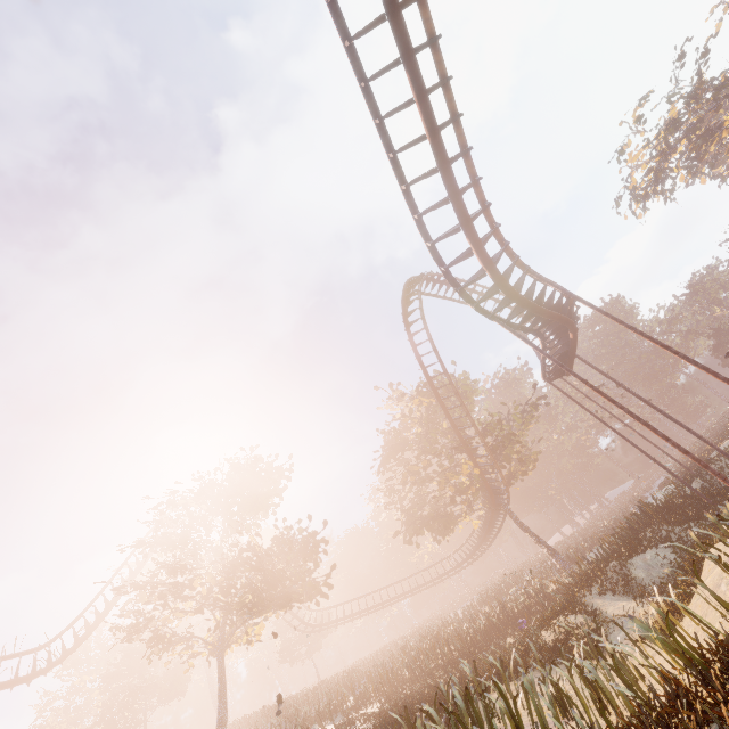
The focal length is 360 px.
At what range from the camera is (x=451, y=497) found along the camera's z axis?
28.0m

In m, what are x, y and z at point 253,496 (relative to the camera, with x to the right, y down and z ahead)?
(-7.05, 8.35, 23.12)

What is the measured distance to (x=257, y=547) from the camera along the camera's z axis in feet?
63.6

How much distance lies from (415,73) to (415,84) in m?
0.23

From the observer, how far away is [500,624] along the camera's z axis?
20500 millimetres

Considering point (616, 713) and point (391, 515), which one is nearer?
point (616, 713)

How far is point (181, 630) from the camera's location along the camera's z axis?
4822 centimetres

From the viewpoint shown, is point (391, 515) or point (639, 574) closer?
point (639, 574)

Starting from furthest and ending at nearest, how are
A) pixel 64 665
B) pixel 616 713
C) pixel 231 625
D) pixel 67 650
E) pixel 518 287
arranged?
pixel 64 665 > pixel 67 650 > pixel 231 625 > pixel 518 287 > pixel 616 713

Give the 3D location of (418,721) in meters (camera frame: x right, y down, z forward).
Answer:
(0.92, 6.05, 6.17)

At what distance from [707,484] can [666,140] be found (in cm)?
3404

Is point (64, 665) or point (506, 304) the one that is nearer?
point (506, 304)

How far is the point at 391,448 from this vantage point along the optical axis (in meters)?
32.5

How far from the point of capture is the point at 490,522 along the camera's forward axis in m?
34.2

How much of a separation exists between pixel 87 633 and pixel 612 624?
32.6 m

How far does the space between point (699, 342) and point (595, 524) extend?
41.1 m

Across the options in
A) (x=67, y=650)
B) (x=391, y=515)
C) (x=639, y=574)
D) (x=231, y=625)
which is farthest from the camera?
(x=391, y=515)

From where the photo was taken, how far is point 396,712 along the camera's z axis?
13.5 meters

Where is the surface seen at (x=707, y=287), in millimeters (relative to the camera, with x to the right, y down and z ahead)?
(62714, -14041, 66562)

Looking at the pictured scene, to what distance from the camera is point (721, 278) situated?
215ft

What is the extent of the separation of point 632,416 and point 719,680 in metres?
7.66

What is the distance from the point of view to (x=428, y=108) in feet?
31.2

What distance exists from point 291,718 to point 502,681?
23595 mm
